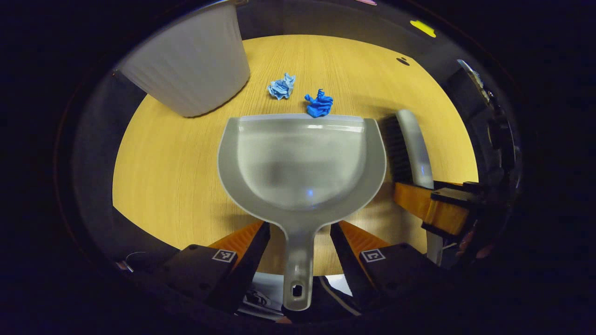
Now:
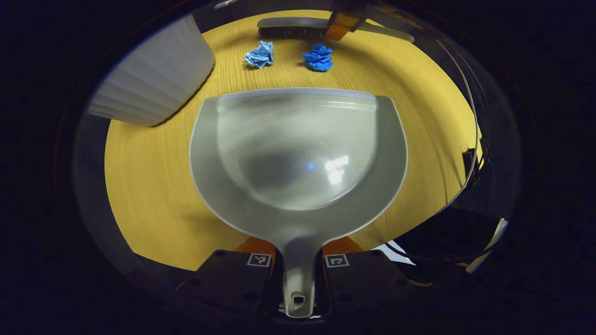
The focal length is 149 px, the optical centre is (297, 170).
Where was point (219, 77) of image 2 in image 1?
[246, 97]
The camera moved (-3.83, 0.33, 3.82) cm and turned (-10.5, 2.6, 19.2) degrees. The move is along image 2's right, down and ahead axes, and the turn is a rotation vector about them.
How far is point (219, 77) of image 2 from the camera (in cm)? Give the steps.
Match in image 1: (246, 97)
Lens distortion: too large to triangulate
Estimated depth ≈ 14.3 cm
